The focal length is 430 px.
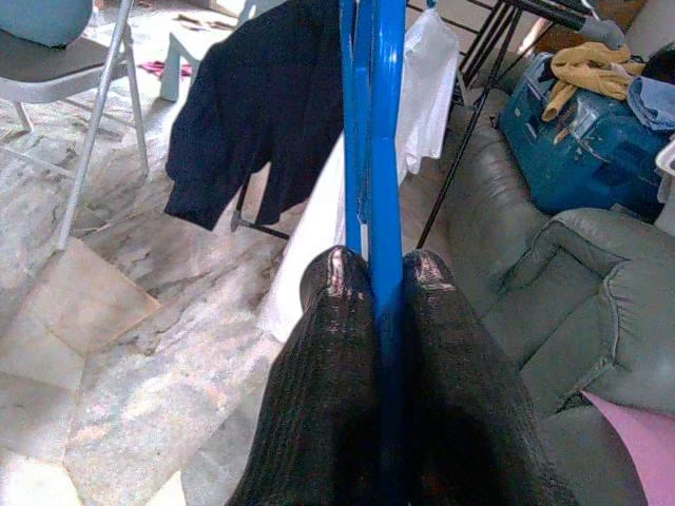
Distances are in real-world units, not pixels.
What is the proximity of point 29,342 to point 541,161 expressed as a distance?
1.205m

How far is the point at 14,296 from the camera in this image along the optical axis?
2.931ft

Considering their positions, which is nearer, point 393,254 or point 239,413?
point 393,254

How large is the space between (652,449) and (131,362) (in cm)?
88.6

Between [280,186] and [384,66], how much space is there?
0.688 meters

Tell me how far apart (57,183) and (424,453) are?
1.362 meters

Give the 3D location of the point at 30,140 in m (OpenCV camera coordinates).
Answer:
(-0.908, -0.320, 1.240)

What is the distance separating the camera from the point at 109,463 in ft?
2.411

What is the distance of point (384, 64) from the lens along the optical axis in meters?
0.088

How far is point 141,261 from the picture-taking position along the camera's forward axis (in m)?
1.062

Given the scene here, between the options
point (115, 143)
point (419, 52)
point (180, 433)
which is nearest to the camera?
point (419, 52)

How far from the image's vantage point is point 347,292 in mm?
74

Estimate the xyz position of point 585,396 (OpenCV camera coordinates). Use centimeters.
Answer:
(37.2, 22.3, 64.5)

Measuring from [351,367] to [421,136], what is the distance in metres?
0.694

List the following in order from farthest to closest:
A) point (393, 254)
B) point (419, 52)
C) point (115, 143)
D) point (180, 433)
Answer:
point (115, 143)
point (180, 433)
point (419, 52)
point (393, 254)

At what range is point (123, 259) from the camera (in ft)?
3.442

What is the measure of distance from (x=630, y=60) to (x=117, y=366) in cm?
143.7

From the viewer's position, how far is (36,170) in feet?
3.819

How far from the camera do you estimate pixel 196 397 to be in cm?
85.8

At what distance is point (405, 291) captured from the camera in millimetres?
78

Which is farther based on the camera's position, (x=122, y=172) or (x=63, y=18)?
(x=122, y=172)

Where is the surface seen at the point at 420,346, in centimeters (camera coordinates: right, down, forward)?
(1.2, 1.5, 6.5)

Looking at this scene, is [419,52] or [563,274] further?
[563,274]
